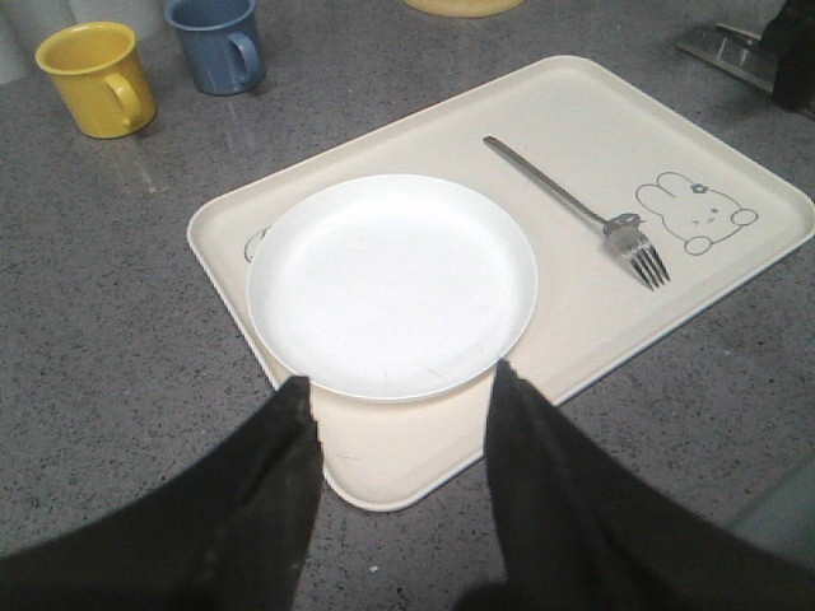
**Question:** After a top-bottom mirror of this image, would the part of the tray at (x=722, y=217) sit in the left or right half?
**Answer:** right

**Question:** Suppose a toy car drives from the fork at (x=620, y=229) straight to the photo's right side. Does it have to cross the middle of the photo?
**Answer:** no

